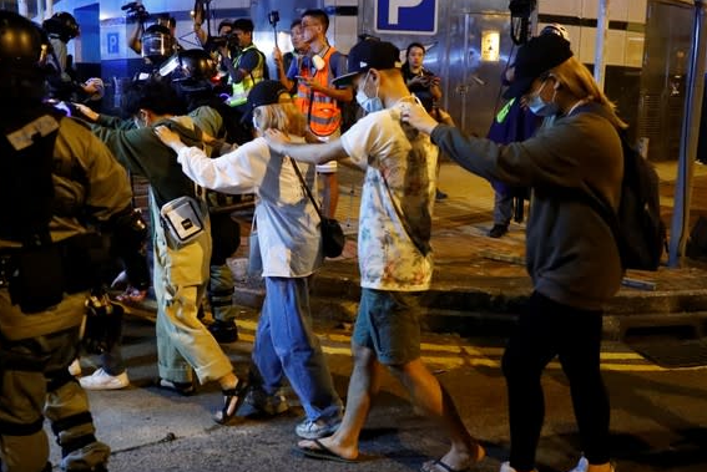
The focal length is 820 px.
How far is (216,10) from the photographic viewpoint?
1424 centimetres

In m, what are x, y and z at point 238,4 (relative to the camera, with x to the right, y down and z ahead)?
(-1.96, -3.96, 14.05)

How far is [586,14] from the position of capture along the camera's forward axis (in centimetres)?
1418

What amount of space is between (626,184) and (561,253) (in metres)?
0.42

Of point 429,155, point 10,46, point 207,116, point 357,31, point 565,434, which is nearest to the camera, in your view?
point 10,46

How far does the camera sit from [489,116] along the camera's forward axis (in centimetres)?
1411

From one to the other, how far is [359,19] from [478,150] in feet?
35.0

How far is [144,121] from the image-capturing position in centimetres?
463

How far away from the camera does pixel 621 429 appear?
453 centimetres

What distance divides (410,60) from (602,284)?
6097 millimetres

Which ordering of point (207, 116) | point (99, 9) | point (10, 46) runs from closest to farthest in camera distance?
point (10, 46)
point (207, 116)
point (99, 9)

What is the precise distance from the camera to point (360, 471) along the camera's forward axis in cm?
395

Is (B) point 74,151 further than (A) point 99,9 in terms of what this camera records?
No

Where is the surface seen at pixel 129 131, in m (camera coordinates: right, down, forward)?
(-1.23, -0.58, 4.52)

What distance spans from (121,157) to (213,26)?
34.2 feet

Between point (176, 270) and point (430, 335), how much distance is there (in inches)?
95.4

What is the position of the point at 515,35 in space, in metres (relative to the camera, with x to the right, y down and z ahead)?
(1.95, -2.42, 9.82)

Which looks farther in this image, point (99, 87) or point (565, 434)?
point (99, 87)

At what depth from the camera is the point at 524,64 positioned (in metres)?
3.38

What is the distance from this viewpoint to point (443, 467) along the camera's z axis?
12.7ft

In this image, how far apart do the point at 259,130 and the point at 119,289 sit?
1.70 m

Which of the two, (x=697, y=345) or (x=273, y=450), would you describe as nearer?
(x=273, y=450)

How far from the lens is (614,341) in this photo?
6.28 metres
